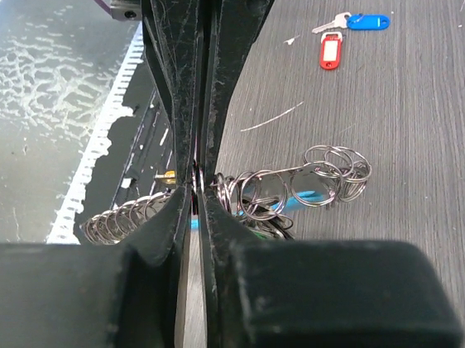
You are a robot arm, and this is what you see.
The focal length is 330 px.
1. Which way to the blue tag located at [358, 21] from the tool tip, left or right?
right
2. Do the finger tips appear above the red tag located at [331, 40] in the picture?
no
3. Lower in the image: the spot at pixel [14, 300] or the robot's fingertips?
the spot at pixel [14, 300]
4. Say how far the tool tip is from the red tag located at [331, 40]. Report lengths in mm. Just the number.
339
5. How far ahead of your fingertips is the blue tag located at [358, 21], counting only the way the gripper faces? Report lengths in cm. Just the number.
30
